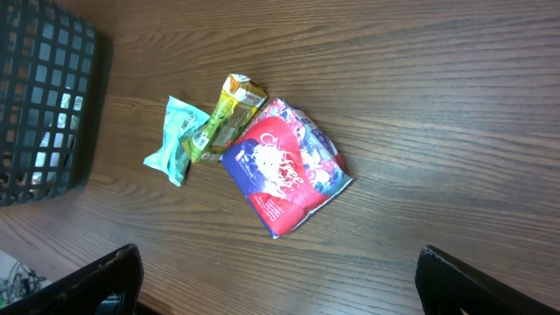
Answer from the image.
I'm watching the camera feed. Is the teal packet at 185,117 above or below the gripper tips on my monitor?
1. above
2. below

1.

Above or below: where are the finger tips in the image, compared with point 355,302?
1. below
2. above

2.

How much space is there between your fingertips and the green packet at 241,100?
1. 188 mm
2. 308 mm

2.

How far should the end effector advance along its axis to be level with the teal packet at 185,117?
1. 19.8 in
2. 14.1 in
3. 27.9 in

2.

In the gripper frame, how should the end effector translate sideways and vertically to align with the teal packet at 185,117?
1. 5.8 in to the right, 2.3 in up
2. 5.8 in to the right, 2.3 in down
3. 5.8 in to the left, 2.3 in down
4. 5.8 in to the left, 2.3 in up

3.

